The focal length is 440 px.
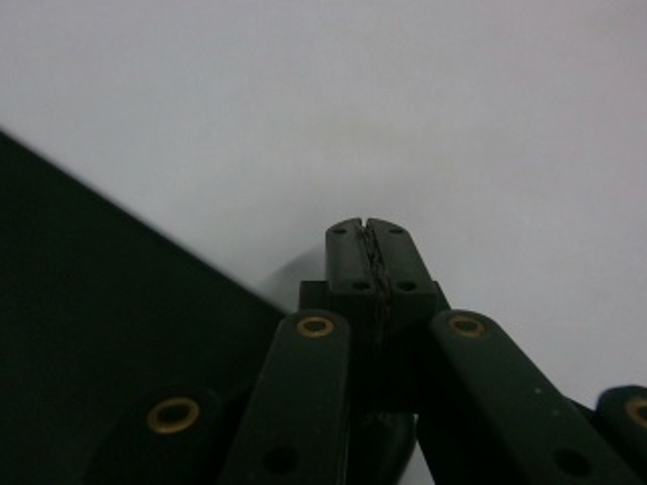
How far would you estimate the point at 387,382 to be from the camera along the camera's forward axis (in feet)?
0.26

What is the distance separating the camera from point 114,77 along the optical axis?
0.15 metres

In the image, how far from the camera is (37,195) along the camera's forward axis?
11.0 cm

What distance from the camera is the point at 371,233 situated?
9.8 centimetres

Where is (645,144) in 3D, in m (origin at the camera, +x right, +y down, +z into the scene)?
(0.111, -0.034, 0.150)

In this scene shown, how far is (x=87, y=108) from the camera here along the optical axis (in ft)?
0.45

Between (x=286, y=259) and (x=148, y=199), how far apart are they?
0.04 metres

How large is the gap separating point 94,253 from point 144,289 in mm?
16

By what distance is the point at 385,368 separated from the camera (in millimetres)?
78

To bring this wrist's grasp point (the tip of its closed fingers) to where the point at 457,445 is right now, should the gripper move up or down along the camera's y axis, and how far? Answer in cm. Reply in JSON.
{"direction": "down", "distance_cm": 2.2}

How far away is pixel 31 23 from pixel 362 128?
0.413ft

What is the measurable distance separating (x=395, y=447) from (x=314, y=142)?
0.09 meters

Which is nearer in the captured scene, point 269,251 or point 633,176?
point 269,251

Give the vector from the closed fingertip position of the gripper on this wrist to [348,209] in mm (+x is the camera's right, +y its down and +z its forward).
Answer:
(-3, -16, 15)

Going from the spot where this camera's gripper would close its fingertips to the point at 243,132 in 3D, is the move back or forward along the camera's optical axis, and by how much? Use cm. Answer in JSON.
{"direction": "forward", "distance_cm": 2.6}

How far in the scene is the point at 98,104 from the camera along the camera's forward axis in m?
0.14

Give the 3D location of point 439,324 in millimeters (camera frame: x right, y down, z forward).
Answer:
(19, 13, 71)

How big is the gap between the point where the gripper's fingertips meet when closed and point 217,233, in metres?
0.04

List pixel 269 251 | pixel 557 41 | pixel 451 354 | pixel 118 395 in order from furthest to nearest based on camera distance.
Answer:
pixel 557 41 → pixel 269 251 → pixel 118 395 → pixel 451 354

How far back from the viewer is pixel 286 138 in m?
0.14

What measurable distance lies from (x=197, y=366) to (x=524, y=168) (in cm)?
11.5

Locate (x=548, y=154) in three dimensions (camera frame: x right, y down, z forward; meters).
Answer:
(0.074, -0.029, 0.144)

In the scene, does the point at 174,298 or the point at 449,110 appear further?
the point at 449,110

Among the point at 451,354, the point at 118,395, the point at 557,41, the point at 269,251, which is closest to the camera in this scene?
the point at 451,354

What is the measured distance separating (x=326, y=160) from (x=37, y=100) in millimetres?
94

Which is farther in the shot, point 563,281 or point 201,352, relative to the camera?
point 563,281

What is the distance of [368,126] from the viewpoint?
0.14 m
